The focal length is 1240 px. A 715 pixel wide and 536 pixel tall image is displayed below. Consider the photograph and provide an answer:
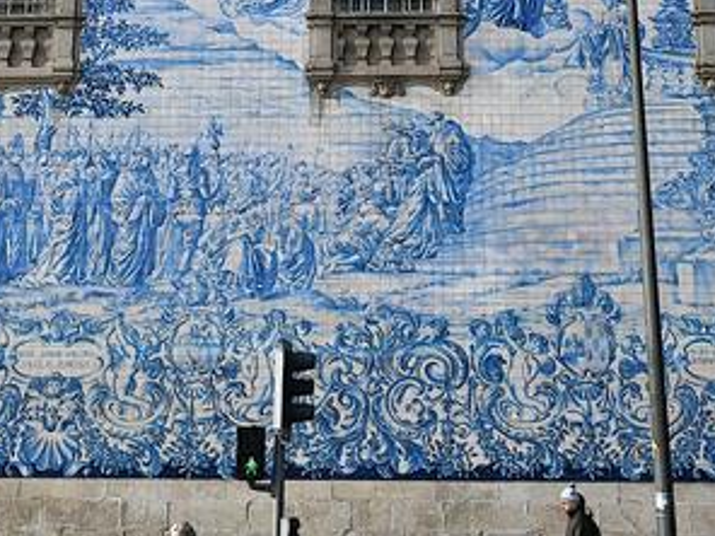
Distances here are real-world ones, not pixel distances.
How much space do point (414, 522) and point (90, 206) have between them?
4.72 meters

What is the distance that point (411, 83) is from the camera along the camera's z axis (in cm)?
1340

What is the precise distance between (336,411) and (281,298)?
1.31m

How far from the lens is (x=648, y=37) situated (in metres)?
13.5

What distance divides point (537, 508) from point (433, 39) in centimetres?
510

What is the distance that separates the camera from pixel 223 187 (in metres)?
13.2

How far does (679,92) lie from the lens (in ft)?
43.7

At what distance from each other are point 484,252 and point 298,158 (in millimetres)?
2224

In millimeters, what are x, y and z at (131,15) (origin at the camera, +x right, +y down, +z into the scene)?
(-2507, -2805, 13715)

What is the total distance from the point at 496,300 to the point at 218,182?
3191mm

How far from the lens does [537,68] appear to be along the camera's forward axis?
13.4 metres

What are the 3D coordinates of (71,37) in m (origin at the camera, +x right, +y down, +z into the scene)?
(-3.15, -2.54, 13.61)

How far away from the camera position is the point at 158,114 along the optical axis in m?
13.4

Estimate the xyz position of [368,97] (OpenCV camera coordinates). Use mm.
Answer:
(119, -1851, 13406)

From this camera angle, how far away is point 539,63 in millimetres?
13417

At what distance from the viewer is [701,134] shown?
13.2 meters

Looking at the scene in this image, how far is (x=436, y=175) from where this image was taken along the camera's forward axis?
13.1m

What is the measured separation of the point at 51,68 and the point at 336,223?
3.59 m
